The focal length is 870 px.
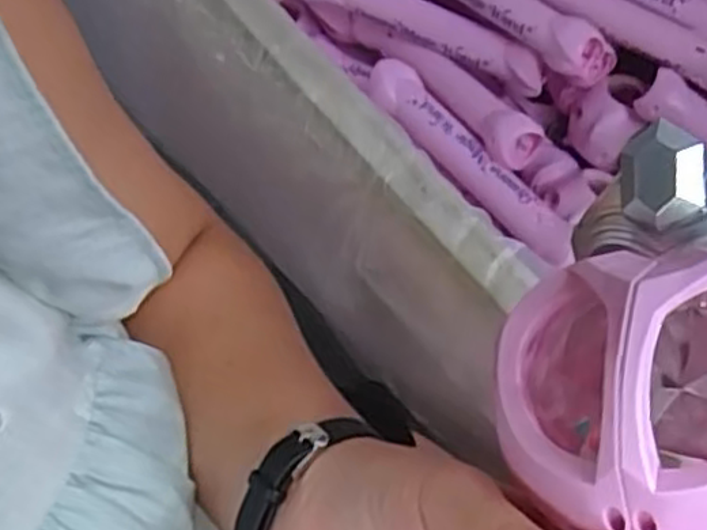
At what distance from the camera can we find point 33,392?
240mm

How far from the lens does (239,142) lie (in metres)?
0.47

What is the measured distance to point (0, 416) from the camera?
233mm

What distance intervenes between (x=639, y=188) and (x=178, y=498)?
180mm

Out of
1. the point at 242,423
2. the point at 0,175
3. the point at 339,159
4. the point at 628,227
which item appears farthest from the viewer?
the point at 339,159

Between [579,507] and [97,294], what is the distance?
0.13 metres

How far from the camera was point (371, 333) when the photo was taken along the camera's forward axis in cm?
46.5

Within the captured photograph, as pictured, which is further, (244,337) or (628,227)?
(244,337)

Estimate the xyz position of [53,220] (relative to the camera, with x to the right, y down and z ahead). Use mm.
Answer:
(-65, -10, 197)

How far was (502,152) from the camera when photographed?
71.5cm

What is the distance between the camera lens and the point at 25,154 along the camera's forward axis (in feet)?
0.60

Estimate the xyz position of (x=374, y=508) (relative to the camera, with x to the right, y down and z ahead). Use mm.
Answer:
(7, 66, 240)

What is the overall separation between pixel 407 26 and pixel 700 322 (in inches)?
24.69

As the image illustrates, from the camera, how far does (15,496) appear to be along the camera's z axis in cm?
24.5

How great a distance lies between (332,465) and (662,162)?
133mm

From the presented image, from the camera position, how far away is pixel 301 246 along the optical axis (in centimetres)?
46.3

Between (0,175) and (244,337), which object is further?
(244,337)

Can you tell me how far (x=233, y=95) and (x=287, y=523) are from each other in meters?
0.27

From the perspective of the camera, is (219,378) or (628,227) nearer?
(628,227)

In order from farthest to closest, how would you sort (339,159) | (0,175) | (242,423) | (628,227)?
1. (339,159)
2. (242,423)
3. (628,227)
4. (0,175)

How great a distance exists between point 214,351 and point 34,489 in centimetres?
9.8

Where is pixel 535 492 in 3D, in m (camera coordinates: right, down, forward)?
(0.046, 0.057, 0.219)

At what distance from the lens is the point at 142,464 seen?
284 millimetres
